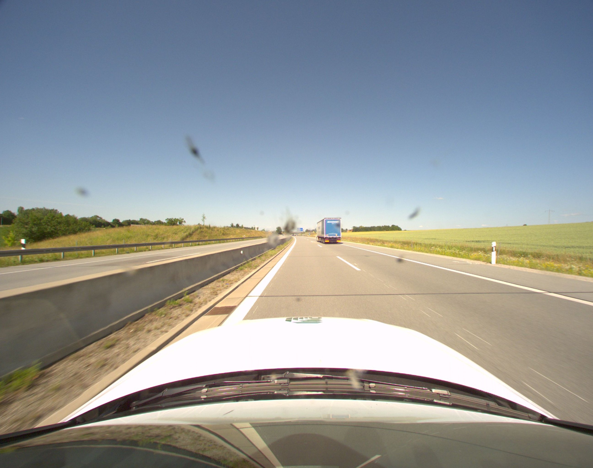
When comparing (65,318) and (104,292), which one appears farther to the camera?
(104,292)

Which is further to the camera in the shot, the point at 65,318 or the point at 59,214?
the point at 59,214

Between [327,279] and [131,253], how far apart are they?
19104mm

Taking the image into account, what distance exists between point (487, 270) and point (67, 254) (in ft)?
83.0

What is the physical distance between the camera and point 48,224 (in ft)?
149

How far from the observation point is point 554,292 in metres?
5.49

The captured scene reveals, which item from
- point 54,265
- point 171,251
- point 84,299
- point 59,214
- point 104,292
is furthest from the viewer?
point 59,214

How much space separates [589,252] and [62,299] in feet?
122

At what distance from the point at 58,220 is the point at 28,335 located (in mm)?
69035

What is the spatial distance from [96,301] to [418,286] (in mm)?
7044

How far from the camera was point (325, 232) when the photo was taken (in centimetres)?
3248

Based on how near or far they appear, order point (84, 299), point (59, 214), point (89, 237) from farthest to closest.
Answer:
point (59, 214) → point (89, 237) → point (84, 299)

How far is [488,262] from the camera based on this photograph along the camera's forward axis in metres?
10.9

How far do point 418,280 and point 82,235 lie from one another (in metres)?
58.5

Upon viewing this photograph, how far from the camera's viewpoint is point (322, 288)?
243 inches

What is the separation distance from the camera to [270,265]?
1125 cm

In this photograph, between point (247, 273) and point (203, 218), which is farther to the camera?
point (203, 218)

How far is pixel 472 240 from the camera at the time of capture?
43.2 metres

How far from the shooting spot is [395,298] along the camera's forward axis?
5165 mm

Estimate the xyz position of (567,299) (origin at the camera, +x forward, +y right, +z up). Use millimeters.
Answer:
(4813, 5792, -1443)

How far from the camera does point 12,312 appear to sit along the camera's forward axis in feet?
7.80

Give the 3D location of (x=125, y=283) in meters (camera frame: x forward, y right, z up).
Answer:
(3.88, -3.07, -0.88)

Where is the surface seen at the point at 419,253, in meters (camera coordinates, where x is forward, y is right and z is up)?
(16.56, 8.88, -1.50)
